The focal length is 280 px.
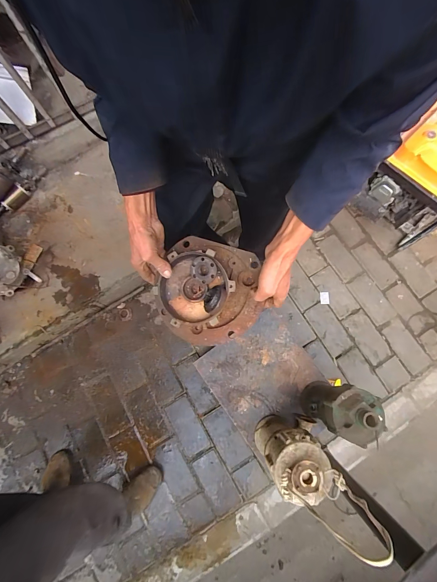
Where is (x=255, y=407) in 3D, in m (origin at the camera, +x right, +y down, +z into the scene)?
(0.151, 0.468, 1.132)

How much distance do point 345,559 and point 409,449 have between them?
60.3cm

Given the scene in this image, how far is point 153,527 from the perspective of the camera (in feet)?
3.83

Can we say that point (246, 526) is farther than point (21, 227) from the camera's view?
No

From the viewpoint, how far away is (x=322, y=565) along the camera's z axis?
4.163ft

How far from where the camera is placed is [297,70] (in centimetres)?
21.6

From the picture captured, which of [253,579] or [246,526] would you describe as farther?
[253,579]

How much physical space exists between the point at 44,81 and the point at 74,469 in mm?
1686

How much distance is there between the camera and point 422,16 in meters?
0.16

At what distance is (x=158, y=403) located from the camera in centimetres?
125.3

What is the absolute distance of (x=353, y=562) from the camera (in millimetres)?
1249

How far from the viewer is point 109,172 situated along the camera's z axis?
1348 mm

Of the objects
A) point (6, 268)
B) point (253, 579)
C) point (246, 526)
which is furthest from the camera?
point (253, 579)

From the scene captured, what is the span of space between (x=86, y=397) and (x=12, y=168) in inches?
40.66

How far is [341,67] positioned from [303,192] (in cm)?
24.7

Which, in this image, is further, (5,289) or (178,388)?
(178,388)

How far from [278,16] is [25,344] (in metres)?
1.36

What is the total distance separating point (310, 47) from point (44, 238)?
1.37m

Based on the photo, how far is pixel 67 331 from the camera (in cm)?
130.5

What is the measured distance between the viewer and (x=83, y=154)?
4.502 feet

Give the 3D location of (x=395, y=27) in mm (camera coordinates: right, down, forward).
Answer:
(104, -153, 167)

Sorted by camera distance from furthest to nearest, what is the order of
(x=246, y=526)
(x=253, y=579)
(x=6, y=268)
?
(x=253, y=579)
(x=246, y=526)
(x=6, y=268)

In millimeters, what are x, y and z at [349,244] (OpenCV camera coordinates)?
(664, -233, 1442)
